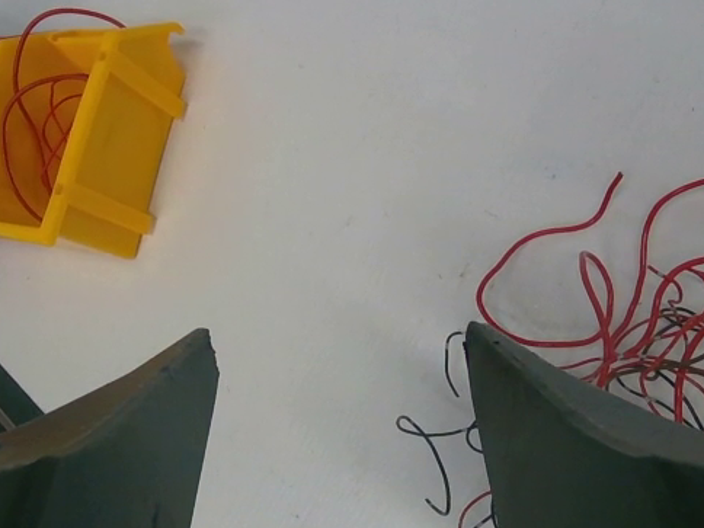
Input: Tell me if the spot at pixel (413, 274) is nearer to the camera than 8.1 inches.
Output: Nope.
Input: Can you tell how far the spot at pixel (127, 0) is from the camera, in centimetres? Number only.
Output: 47.2
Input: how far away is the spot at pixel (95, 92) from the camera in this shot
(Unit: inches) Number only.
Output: 13.6
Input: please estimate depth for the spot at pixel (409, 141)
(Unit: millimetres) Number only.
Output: 347
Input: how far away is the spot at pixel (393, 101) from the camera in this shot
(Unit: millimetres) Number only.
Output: 357
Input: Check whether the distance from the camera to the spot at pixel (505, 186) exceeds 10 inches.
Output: Yep.
